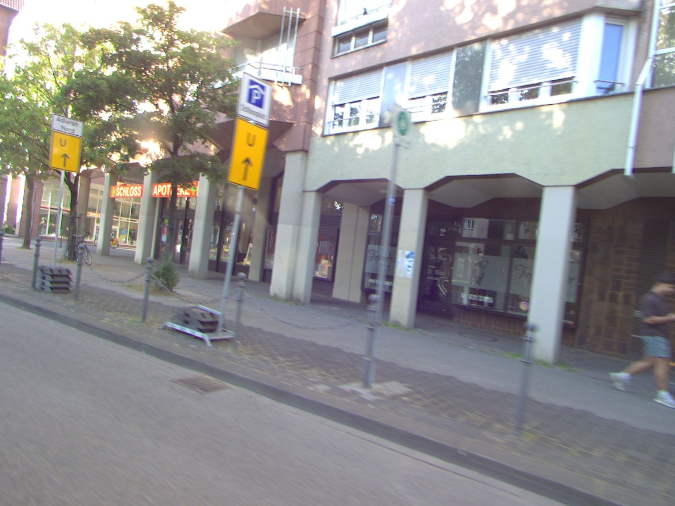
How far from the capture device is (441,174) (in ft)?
31.7

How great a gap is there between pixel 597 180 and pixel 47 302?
396 inches

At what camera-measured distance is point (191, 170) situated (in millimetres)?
10662

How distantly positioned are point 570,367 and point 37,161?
1960 centimetres

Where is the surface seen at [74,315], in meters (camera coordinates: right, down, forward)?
(-4.27, 0.98, 7.13)

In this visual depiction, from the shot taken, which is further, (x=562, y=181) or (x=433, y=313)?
(x=433, y=313)

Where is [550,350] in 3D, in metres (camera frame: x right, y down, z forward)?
(3.83, 1.70, 7.82)

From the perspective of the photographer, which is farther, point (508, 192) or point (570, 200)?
point (508, 192)

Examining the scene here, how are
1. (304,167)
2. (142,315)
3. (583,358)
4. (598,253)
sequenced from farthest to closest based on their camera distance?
(304,167) → (598,253) → (583,358) → (142,315)

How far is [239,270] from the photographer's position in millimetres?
19286

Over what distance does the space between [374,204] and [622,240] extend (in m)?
6.92

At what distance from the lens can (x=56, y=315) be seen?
285 inches

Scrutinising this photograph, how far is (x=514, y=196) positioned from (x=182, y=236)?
17.1 metres

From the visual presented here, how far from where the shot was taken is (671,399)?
5.88 metres

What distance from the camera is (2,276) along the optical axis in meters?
10.5

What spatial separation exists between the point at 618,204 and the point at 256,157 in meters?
7.75

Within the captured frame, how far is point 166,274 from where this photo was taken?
10910mm

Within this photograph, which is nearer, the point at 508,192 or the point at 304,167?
the point at 508,192

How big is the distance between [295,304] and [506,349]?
5.65m

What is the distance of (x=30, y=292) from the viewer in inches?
345

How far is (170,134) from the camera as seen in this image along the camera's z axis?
10922 mm

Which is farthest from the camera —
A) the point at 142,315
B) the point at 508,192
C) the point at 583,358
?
the point at 508,192

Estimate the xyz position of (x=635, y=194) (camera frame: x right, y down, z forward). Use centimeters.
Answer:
(609, -115, 896)
